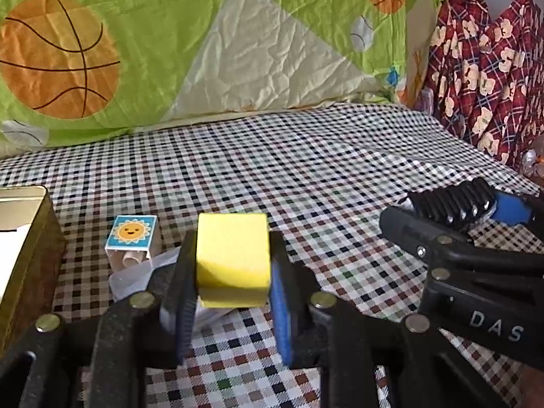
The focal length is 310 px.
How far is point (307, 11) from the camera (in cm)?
43.2
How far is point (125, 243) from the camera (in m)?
0.195
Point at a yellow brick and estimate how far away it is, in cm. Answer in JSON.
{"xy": [231, 242], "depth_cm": 10.4}
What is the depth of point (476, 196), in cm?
14.0
